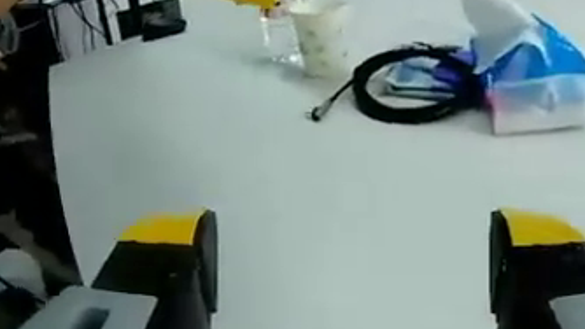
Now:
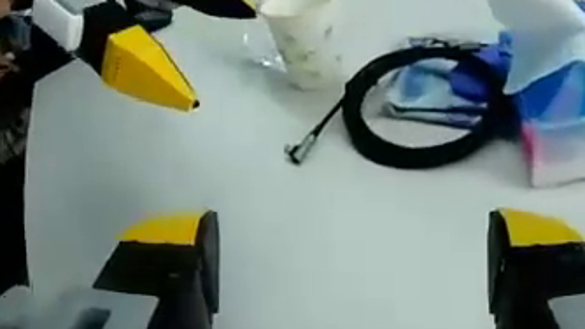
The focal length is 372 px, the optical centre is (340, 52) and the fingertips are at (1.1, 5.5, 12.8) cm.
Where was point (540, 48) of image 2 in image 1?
[499, 41]
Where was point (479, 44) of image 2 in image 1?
[455, 46]
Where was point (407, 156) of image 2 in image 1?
[401, 115]
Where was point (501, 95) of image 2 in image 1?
[472, 76]
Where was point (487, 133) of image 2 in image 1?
[462, 104]
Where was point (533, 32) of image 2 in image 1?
[495, 32]
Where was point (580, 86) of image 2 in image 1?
[526, 59]
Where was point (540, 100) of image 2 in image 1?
[497, 69]
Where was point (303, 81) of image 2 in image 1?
[316, 69]
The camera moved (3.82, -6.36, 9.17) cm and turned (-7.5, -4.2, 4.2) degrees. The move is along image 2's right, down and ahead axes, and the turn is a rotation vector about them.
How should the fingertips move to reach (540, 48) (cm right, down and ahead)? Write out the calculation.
In image 1: (499, 41)
Lens distortion: significant, but it mostly cancels in the depth
Corrected for the turn = (499, 41) rotated by (7.5, 4.2, -4.2) degrees = (532, -23)
Parallax in y = -23 − 48 = -71 px
Pixels from centre = -23 − 52 = -75 px
Depth = (focal length × move down − pixels from centre × move ahead) / parallax = (372 × (-6.36) − (-75) × 9.17) / (-71) = (-2365.92 − (-687.75)) / (-71) = -1678.17 / (-71) = 23.6 cm
Right of the camera ≈ 14.0 cm
Down from the camera ≈ -0.3 cm
Offset = (right, down, depth) − fingertips = (14.0, -0.3, 23.6) − (1.1, 5.5, 12.8) = (12.9, -5.8, 10.8) cm
Between the fingers? no
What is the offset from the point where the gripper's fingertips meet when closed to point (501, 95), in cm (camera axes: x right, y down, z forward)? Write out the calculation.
In image 1: (472, 76)
Lens distortion: significant, but it mostly cancels in the depth
Corrected for the turn = (472, 76) rotated by (7.5, 4.2, -4.2) degrees = (504, 16)
Parallax in y = 16 − 95 = -79 px
Pixels from centre = 16 − 52 = -36 px
Depth = (focal length × move down − pixels from centre × move ahead) / parallax = (372 × (-6.36) − (-36) × 9.17) / (-79) = (-2365.92 − (-330.12)) / (-79) = -2035.8 / (-79) = 25.8 cm
Right of the camera ≈ 12.0 cm
Down from the camera ≈ 3.2 cm
Offset = (right, down, depth) − fingertips = (12.0, 3.2, 25.8) − (1.1, 5.5, 12.8) = (10.9, -2.3, 13.0) cm
Between the fingers? no
